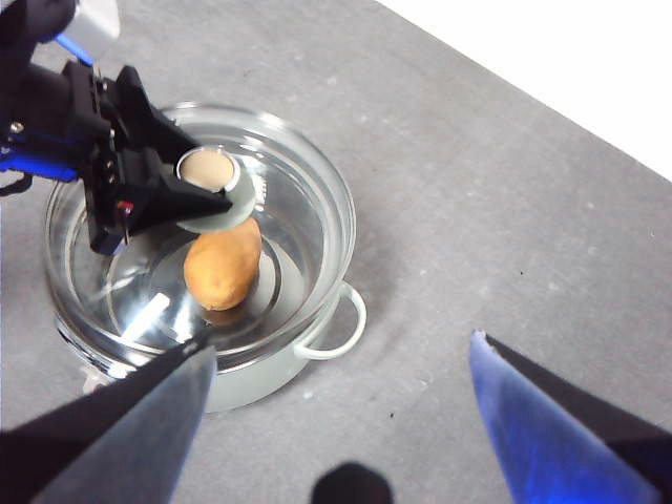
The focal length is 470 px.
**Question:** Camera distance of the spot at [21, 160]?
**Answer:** 298 mm

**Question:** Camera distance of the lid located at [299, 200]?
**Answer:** 436 mm

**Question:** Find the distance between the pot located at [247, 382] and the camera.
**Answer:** 375 mm

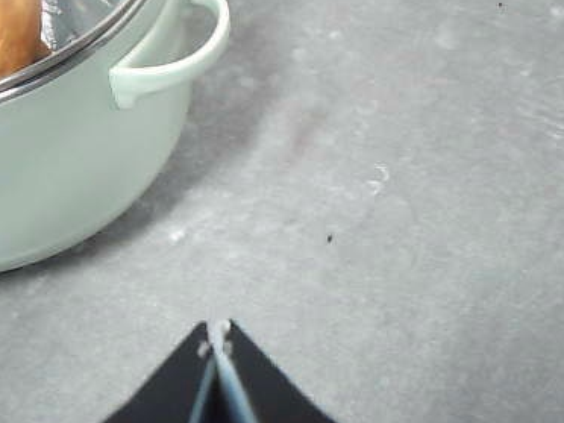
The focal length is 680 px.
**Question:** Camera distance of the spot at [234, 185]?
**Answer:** 406 mm

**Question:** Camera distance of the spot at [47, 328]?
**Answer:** 348 mm

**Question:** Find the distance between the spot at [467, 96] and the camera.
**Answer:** 453 mm

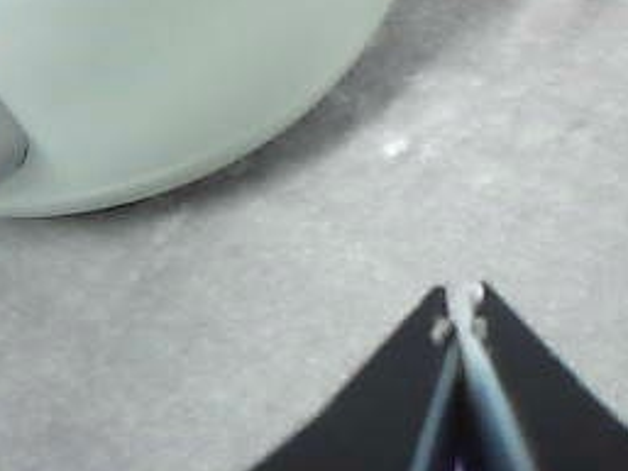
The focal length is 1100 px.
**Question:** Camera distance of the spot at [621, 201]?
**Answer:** 364 mm

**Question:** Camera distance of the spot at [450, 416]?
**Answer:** 113 mm

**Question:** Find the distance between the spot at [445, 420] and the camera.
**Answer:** 110 mm

